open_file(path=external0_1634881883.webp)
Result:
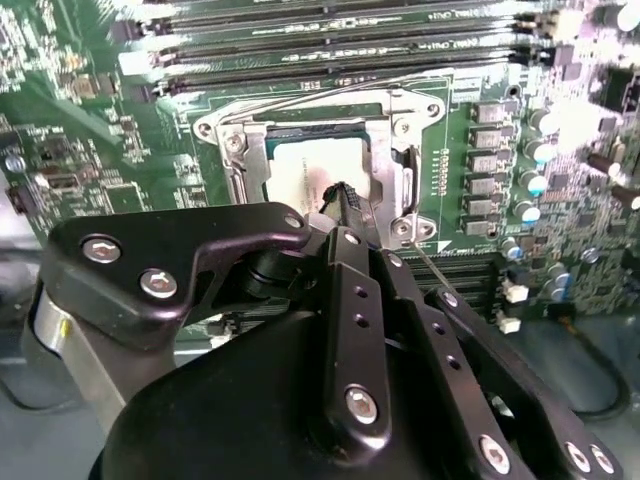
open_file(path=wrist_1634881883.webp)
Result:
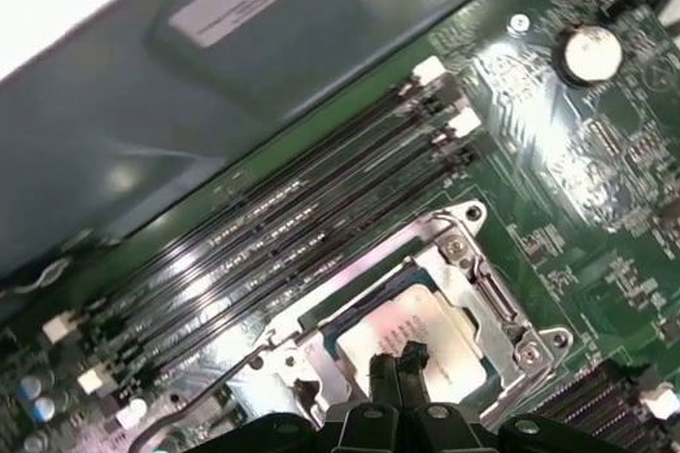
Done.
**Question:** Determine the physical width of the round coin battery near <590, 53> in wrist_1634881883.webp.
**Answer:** 2.3 centimeters

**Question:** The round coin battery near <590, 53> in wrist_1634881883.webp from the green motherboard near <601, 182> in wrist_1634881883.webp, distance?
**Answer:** 4.6 centimeters

